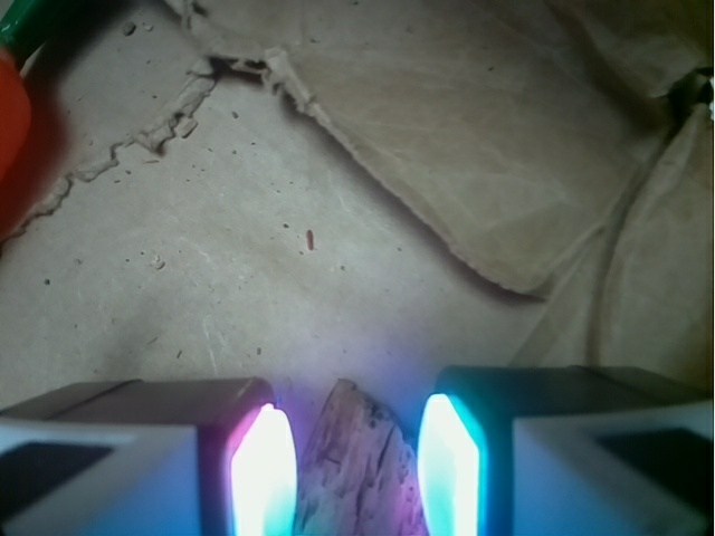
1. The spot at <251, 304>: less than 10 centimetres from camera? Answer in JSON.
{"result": true}
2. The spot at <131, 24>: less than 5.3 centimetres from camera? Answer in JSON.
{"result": false}
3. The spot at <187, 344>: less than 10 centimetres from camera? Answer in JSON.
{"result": true}
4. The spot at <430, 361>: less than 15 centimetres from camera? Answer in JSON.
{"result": true}
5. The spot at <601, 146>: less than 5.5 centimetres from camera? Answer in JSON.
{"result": false}
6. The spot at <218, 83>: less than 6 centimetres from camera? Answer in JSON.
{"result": false}
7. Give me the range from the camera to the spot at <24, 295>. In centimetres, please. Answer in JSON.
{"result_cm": 6.8}
